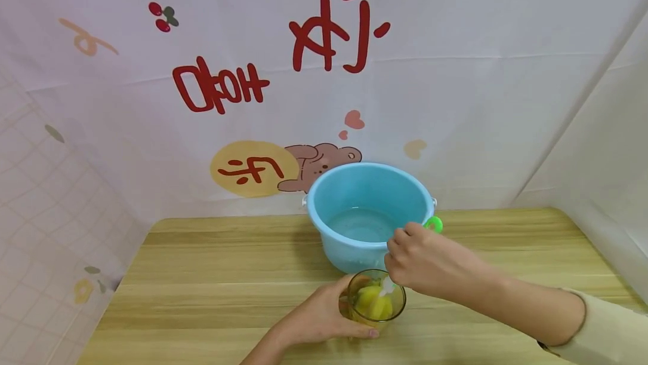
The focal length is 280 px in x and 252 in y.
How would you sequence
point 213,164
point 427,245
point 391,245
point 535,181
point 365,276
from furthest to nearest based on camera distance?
point 535,181, point 213,164, point 365,276, point 391,245, point 427,245

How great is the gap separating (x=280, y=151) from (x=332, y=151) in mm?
107

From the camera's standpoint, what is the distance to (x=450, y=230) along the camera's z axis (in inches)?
25.87

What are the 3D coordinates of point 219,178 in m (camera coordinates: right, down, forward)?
(-0.220, -0.009, 0.587)

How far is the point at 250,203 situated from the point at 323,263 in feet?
0.739

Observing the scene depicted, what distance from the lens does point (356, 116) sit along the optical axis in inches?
20.02

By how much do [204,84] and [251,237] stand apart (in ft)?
1.230

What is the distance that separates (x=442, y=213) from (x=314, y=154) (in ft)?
1.237

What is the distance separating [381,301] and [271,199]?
354 millimetres

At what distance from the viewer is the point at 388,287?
40.6cm

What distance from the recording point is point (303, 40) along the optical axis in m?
0.386

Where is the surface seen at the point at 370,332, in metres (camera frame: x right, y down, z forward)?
(0.065, 0.232, 0.390)

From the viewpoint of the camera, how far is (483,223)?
0.670m

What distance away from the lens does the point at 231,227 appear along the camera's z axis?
2.149 feet

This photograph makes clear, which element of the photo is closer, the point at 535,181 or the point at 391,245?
the point at 391,245

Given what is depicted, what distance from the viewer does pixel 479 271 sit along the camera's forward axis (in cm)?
28.1

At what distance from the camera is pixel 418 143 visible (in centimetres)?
54.8

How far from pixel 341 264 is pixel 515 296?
0.302 m

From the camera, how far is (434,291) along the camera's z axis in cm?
30.4

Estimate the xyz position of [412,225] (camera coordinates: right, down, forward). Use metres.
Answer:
(0.104, 0.057, 0.331)

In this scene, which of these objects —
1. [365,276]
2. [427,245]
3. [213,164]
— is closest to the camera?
[427,245]

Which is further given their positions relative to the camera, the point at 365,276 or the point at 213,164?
the point at 213,164

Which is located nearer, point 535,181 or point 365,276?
point 365,276
